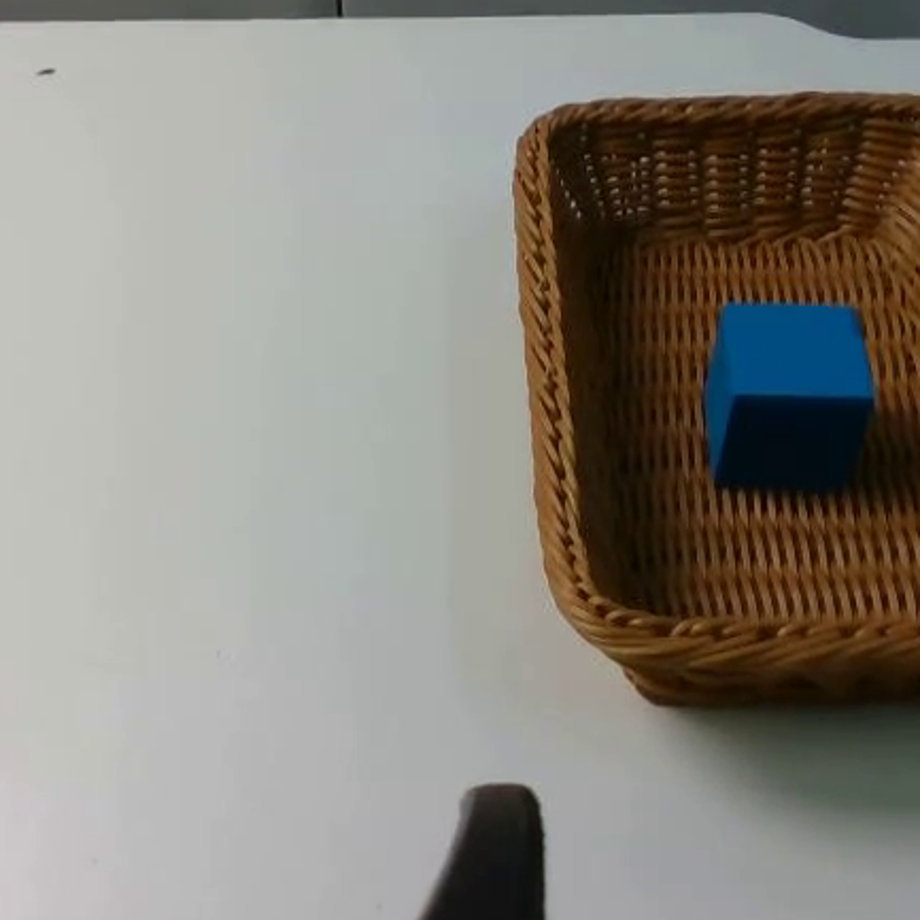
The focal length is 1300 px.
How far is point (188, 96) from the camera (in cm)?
71.1
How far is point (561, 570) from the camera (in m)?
0.411
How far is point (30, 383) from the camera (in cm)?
56.7
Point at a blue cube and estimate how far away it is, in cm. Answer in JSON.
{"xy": [787, 389], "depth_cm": 46.4}
